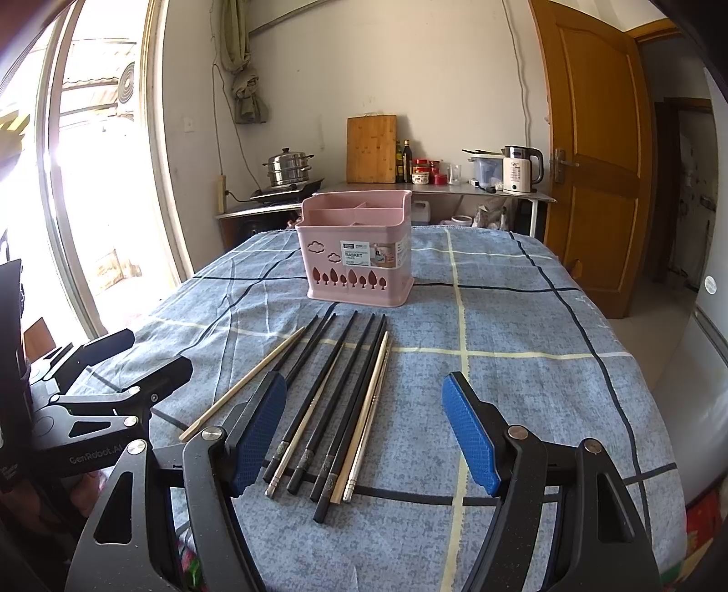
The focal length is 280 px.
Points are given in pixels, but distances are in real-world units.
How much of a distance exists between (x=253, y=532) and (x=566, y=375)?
300mm

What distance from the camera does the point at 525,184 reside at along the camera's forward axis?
1.040 metres

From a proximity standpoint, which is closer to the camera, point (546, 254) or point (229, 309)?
point (229, 309)

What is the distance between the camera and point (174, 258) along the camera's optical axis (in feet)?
4.182

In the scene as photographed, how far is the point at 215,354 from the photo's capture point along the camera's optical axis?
11.74 inches

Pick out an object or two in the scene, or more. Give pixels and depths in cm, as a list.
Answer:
- chopsticks (327, 414): 22.1 cm

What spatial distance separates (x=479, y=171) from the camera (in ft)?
4.198

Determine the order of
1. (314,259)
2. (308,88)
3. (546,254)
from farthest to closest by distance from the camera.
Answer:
(308,88) > (546,254) > (314,259)

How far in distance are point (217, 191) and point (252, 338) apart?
4.844 ft

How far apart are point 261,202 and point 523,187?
1.350 metres

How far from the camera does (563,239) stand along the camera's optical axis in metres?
1.192

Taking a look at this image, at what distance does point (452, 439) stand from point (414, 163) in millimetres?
1604

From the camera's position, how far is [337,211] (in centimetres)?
37.5

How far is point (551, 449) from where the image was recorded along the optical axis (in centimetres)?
6.7

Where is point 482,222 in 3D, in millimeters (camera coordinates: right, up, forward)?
(687, 473, 1449)

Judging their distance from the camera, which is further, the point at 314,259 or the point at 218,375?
the point at 314,259

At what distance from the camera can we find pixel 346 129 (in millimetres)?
1469

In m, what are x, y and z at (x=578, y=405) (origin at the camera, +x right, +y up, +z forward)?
(0.194, -0.090, 0.185)
